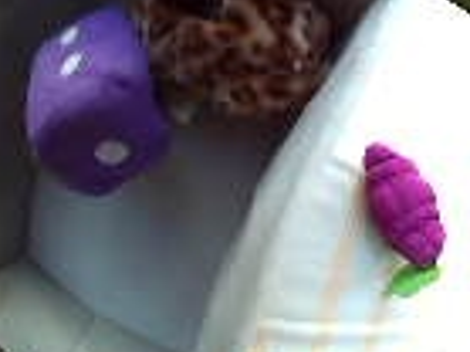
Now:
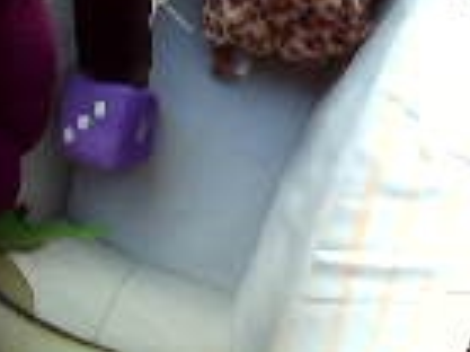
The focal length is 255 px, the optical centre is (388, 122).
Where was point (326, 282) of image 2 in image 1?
[293, 348]
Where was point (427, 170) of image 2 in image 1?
hidden
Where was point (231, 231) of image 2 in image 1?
[182, 295]
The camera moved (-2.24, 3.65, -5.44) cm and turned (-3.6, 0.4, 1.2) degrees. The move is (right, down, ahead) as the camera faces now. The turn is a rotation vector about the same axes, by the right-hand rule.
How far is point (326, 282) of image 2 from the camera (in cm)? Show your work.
Same point in image 1: (293, 348)
Lens distortion: too large to triangulate
Estimated depth: about 26.7 cm
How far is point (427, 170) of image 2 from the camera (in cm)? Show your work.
Same point in image 1: hidden, so can't triangulate
Estimated depth: about 33.5 cm
